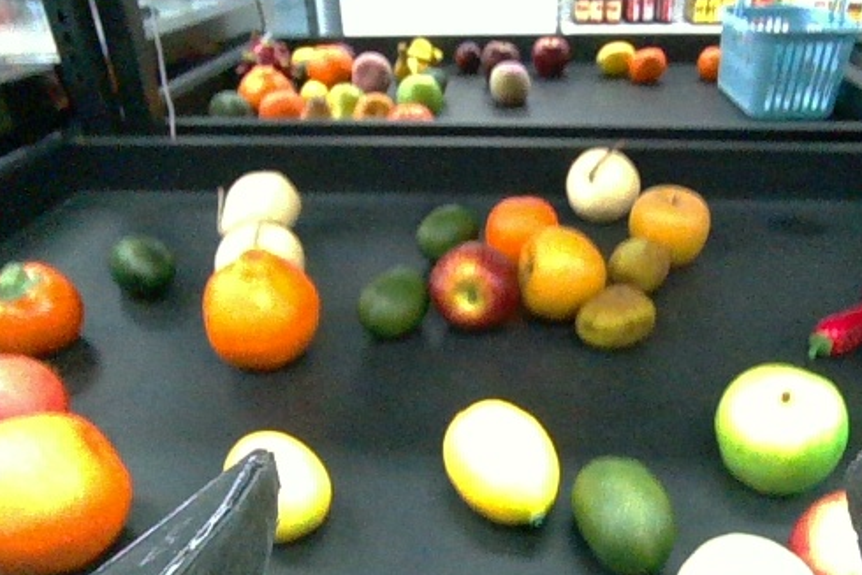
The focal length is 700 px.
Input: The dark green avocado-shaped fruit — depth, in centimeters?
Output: Around 41.6 centimeters.
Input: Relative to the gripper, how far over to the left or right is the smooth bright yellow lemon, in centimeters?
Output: Left: 0.8 centimeters.
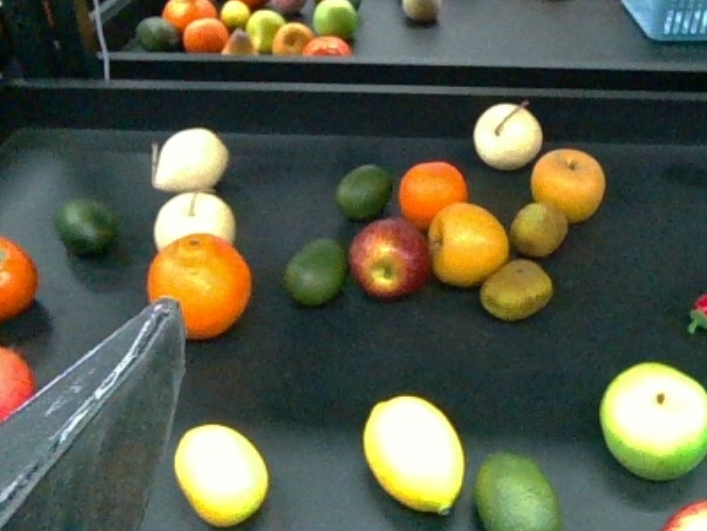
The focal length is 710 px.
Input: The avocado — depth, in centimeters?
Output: Around 48.0 centimeters.
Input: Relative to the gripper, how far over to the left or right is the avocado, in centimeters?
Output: Right: 6.7 centimeters.
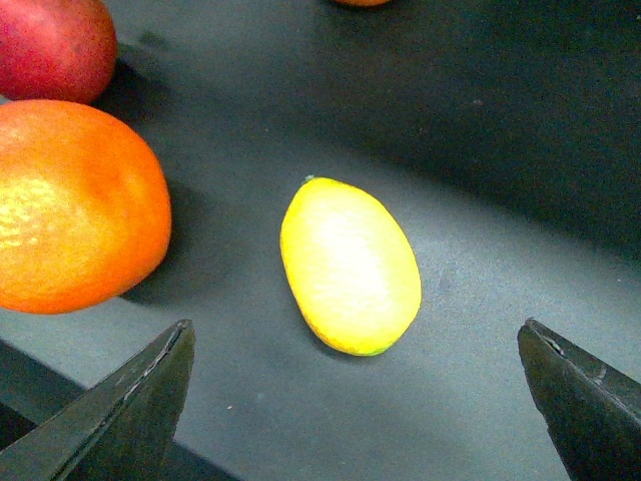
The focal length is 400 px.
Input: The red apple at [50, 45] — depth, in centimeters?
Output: Around 20.3 centimeters.
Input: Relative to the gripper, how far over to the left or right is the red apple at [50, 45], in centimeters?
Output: Left: 14.7 centimeters.
